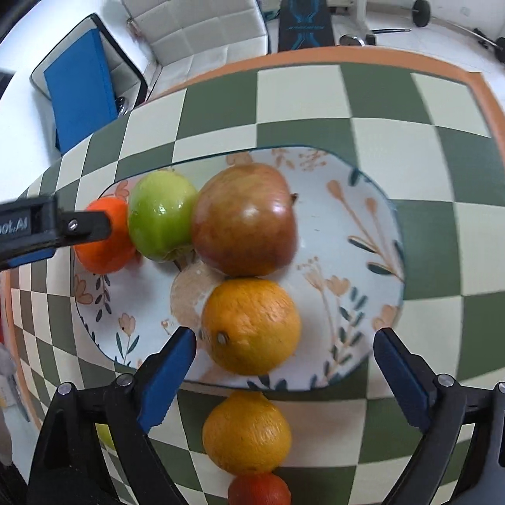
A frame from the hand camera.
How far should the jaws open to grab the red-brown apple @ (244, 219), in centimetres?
Around 5.3 centimetres across.

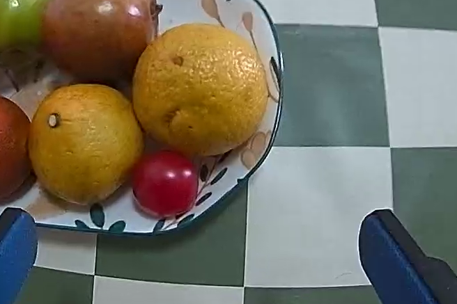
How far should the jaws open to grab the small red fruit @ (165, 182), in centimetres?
Around 3.2 centimetres across.

